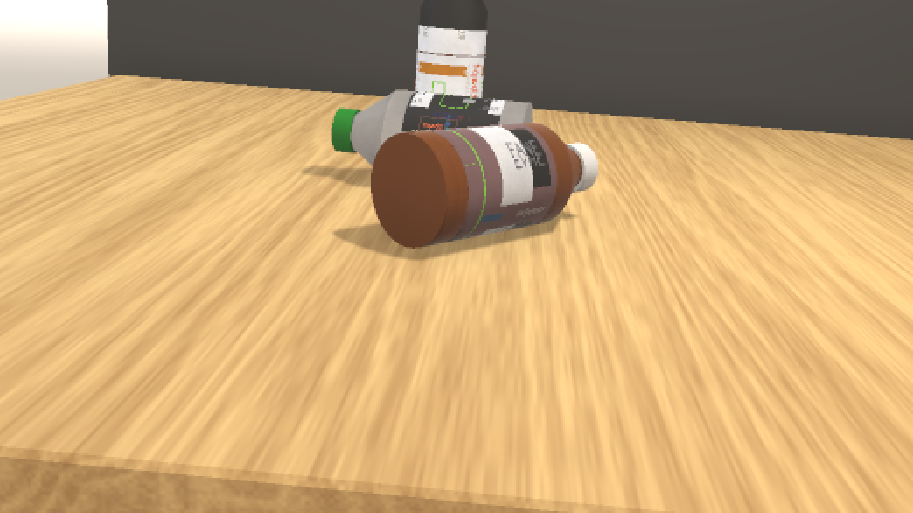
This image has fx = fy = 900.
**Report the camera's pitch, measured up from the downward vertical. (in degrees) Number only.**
73

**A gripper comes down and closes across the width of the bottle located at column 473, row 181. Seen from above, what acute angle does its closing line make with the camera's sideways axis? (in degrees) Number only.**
45

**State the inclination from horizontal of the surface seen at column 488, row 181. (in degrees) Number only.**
74

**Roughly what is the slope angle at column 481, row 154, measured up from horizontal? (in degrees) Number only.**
46

